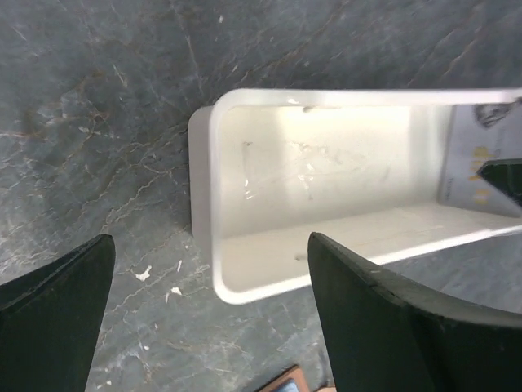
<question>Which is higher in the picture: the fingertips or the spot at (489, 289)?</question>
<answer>The fingertips.</answer>
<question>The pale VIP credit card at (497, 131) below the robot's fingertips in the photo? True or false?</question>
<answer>False.</answer>
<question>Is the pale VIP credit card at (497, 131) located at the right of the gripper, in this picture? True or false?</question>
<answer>True.</answer>
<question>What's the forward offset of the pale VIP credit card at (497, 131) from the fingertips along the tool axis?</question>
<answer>0.124 metres.</answer>
